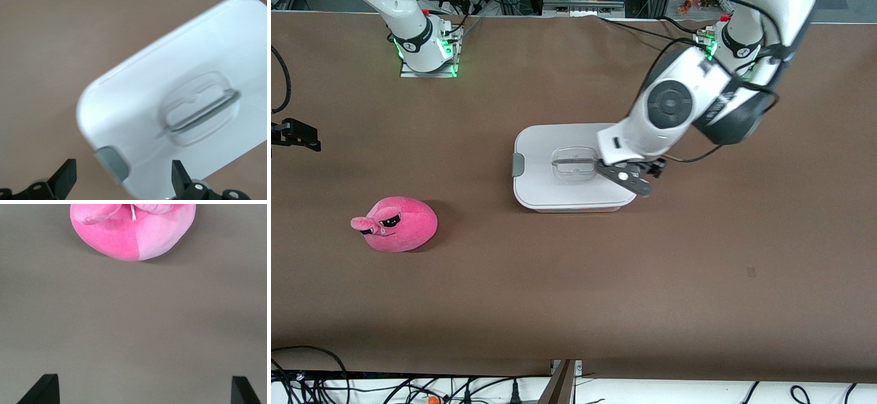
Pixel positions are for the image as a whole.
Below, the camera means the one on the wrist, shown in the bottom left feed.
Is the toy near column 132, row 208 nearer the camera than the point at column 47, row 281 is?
Yep
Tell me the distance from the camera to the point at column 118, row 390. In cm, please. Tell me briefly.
The camera is 64.6cm from the point at column 118, row 390.
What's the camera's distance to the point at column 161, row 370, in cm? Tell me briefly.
About 61.6cm.
